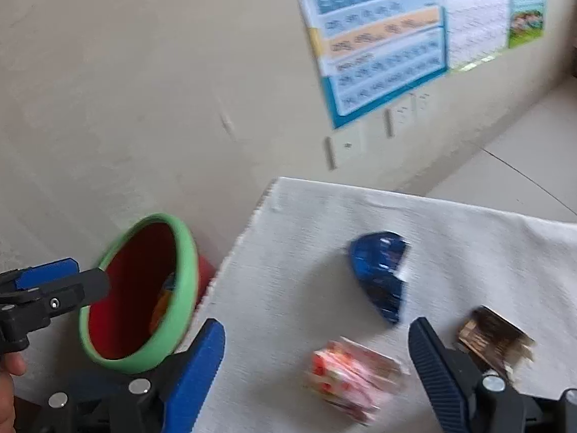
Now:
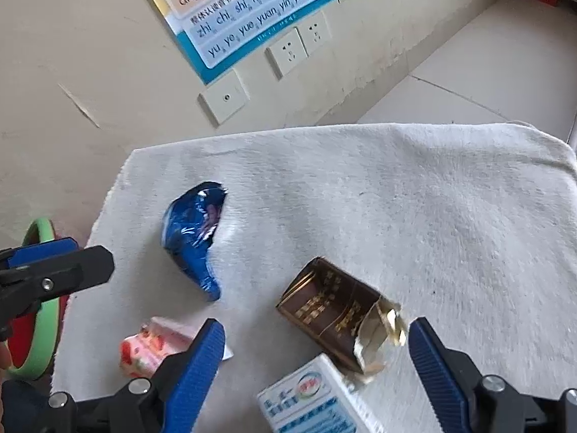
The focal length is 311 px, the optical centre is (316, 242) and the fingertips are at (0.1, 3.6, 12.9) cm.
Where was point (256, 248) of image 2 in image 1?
[425, 292]
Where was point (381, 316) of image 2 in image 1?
[523, 349]
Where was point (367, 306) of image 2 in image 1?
[514, 342]
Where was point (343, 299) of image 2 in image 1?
[498, 336]
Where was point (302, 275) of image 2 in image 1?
[470, 317]
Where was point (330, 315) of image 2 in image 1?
[491, 346]
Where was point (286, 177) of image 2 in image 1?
[448, 242]
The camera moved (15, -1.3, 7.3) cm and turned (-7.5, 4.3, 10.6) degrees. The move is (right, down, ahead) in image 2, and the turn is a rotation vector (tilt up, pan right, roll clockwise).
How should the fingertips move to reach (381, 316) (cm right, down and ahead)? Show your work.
Match in image 1: (523, 349)
Lens distortion: too large to triangulate
Depth ≈ 18.3 cm
Right of the camera ≈ 3.9 cm
Down from the camera ≈ 4.5 cm
Offset = (right, down, depth) - fingertips = (3.9, 4.5, 18.3) - (0.1, 3.6, 12.9) = (3.8, 0.9, 5.4) cm
Between the fingers? no
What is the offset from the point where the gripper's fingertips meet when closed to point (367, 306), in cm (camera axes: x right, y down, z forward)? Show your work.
Match in image 1: (514, 342)
Lens distortion: too large to triangulate
Depth ≈ 19.2 cm
Right of the camera ≈ 3.3 cm
Down from the camera ≈ 4.1 cm
Offset = (right, down, depth) - fingertips = (3.3, 4.1, 19.2) - (0.1, 3.6, 12.9) = (3.2, 0.5, 6.3) cm
Between the fingers? no
